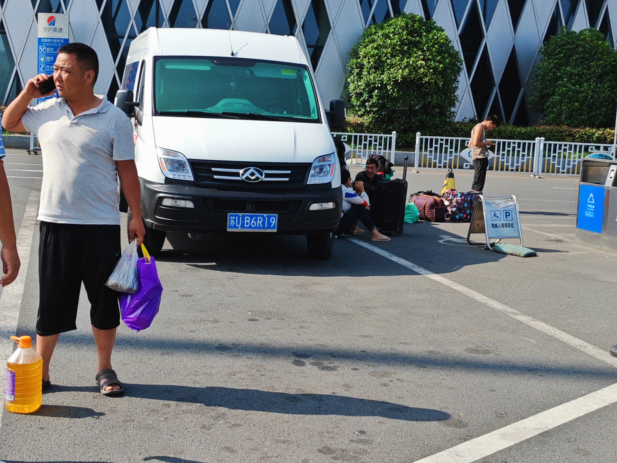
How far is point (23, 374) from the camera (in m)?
4.02
